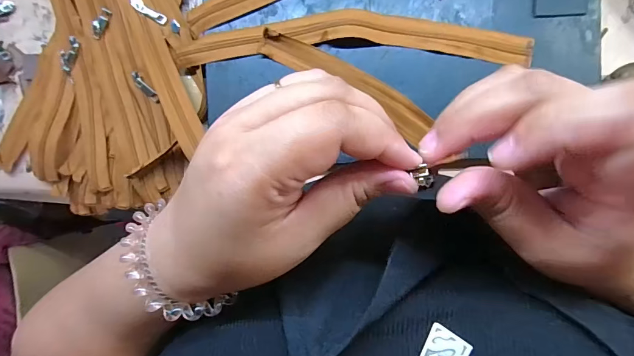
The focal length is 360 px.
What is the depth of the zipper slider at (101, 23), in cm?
40.7
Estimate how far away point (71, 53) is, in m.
0.417
